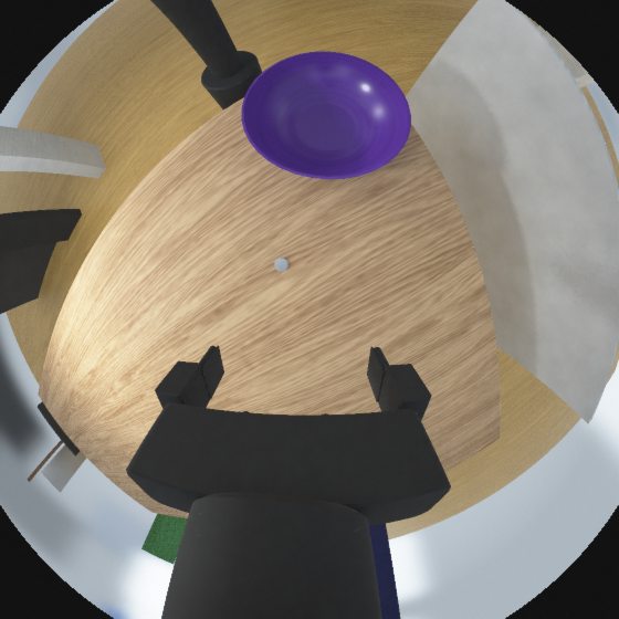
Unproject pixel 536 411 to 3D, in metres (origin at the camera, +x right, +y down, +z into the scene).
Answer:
(2.349, 1.057, 1.329)

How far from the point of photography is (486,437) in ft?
1.322

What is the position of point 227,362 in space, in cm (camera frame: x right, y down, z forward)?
(-13.1, 8.3, 33.9)

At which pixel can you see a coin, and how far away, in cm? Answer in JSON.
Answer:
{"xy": [281, 264], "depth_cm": 28.9}

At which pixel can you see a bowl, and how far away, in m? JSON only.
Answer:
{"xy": [326, 115], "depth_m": 0.223}

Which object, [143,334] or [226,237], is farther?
[143,334]

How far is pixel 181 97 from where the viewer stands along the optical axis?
0.710 metres

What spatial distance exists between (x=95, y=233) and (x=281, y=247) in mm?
1546

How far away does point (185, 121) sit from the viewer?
2.512 feet

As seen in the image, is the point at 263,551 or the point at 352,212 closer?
the point at 263,551

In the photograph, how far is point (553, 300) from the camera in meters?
0.320

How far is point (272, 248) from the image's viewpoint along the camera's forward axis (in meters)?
0.285

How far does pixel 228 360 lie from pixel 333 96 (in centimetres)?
42.1

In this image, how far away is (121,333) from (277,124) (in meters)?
0.445

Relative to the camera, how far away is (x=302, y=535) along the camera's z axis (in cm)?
3.3

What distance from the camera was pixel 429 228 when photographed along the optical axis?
269 mm

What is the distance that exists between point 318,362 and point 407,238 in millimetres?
217

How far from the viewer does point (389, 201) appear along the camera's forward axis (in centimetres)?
26.1

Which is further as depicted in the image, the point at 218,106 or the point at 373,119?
the point at 218,106
